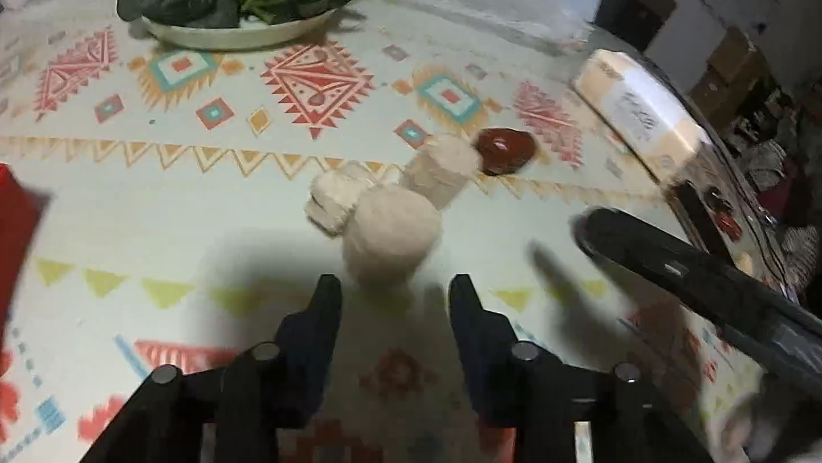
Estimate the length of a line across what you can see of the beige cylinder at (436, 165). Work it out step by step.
True size ≈ 2.6 cm
Edge pixels: (418, 149), (462, 187)
Apparent size = √((462 − 418)² + (187 − 149)²) = 58 px
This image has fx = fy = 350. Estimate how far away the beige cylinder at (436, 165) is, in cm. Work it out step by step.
Distance = focal length × true size ÷ apparent size = 350 × 2.6 ÷ 58 = 15.7 cm
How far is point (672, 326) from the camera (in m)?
0.172
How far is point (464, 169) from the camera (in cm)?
15.1
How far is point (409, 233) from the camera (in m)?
0.123
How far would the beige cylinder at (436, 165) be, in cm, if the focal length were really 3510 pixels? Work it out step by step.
Distance = focal length × true size ÷ apparent size = 3510 × 2.6 ÷ 58 = 157.3 cm
